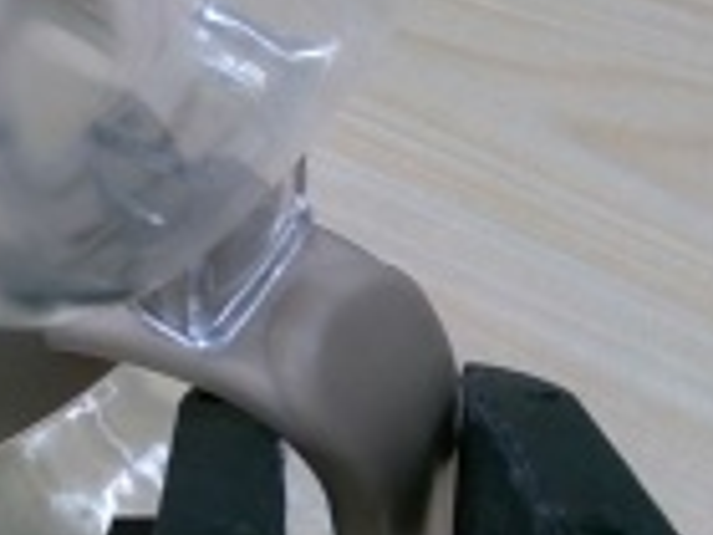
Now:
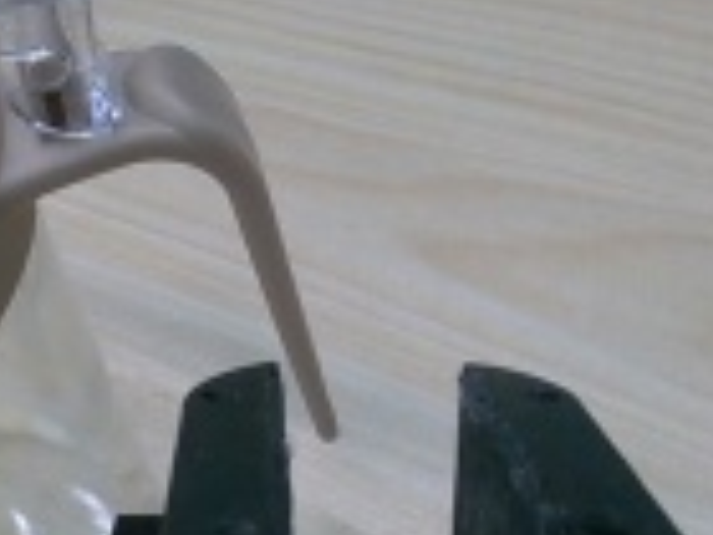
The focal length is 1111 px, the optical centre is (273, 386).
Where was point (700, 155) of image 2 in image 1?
out of view
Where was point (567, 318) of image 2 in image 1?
out of view
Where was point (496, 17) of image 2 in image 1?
out of view
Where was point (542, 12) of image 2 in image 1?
out of view
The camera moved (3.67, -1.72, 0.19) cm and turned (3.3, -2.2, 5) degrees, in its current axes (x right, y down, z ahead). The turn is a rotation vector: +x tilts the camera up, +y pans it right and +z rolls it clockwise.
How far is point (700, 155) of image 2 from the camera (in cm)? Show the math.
Match in image 1: out of view, so can't triangulate
Depth ≈ 23.2 cm
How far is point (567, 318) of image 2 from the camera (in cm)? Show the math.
Match in image 1: out of view, so can't triangulate
Depth ≈ 21.0 cm
